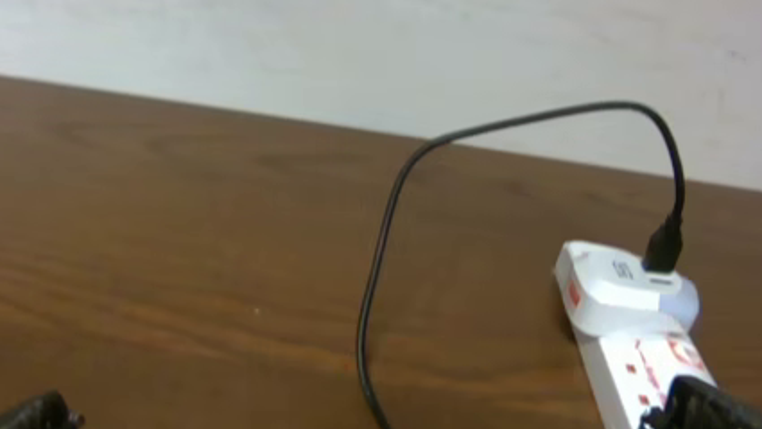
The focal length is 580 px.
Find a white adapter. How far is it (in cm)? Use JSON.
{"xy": [632, 307], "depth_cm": 32.9}
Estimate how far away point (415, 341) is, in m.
0.347
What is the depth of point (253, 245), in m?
0.414
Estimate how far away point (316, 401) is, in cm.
30.2
